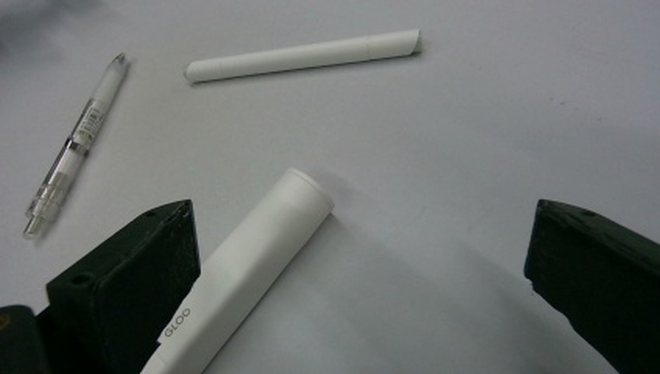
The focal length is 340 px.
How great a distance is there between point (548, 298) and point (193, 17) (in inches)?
11.68

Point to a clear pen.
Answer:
(75, 144)

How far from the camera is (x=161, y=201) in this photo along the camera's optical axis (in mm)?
168

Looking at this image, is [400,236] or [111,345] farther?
[400,236]

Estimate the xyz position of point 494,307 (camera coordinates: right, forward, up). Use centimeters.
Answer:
(5.4, 11.0, -3.9)

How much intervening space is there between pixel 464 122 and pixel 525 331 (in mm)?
88

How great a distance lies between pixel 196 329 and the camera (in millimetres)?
109

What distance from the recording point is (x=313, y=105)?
0.594ft

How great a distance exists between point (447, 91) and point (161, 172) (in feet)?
0.503

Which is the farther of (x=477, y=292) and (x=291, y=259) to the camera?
(x=291, y=259)

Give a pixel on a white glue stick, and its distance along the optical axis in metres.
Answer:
[249,264], 0.117 metres

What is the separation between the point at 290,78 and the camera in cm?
19.8

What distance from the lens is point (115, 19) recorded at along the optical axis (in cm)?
30.5

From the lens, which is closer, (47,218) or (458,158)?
(458,158)

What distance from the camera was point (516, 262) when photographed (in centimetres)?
11.5

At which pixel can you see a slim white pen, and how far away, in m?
(304, 53), 0.192 m

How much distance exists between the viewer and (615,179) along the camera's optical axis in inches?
4.86

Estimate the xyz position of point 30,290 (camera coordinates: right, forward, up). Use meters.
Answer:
(-0.139, 0.156, -0.048)

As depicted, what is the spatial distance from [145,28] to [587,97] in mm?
311

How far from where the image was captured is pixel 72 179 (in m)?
0.193
